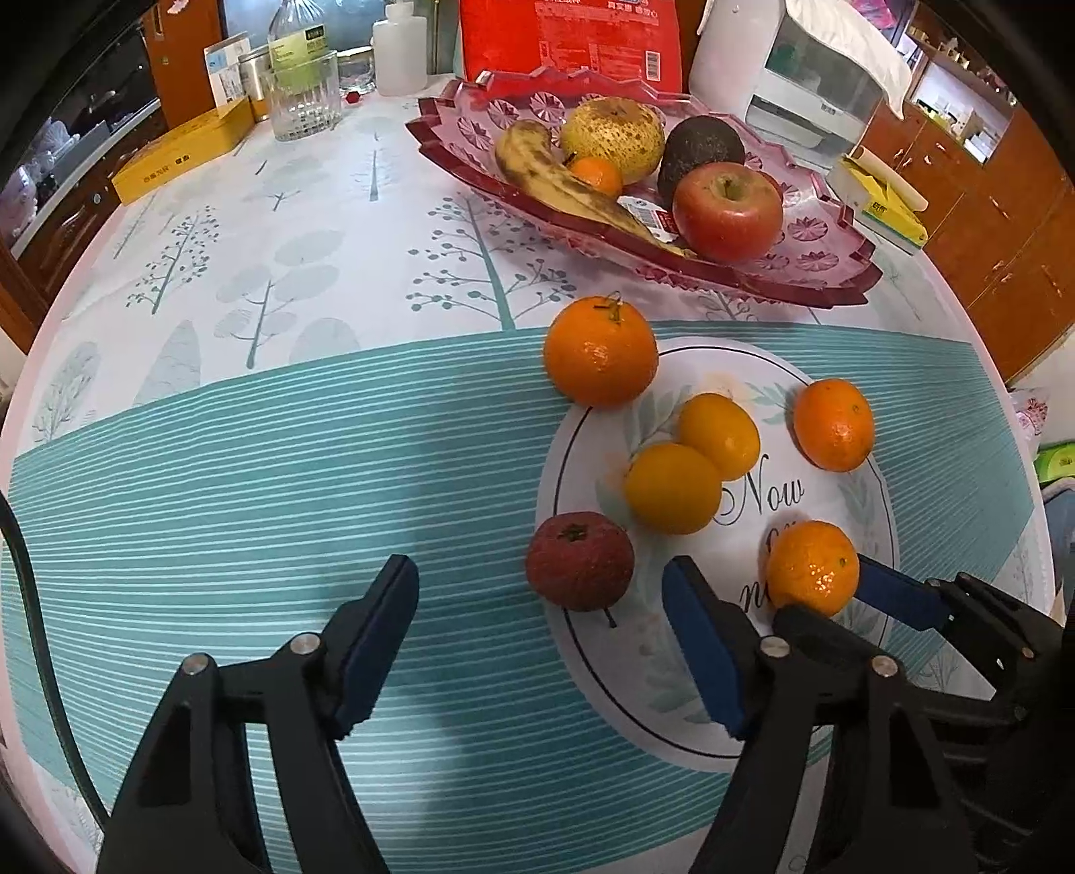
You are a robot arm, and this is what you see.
Q: which way does the lychee need to move to get to the pink bowl at x=834, y=269? left or right?
A: right
Q: The gripper's maximum opening is 0.62 inches. Is the lychee too wide to go between the fingers?
A: Yes
Q: The matt printed cloth at x=281, y=431 stays where it is. Does the pink bowl at x=834, y=269 need to be moved left or right to reach it?
A: left
Q: From what you can see on screen, is the lychee up or down from the pink bowl at x=834, y=269?
A: down
Q: To get the pink bowl at x=834, y=269 onto the matt printed cloth at x=281, y=431, is the required image direction down or up?
A: down
